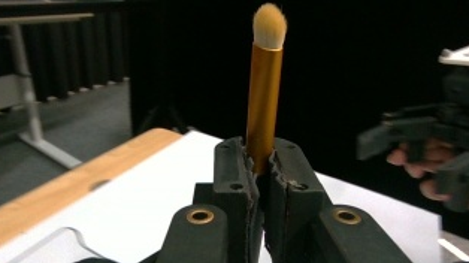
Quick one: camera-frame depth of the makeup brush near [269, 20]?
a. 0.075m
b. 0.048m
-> a
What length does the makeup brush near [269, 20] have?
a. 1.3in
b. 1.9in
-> b
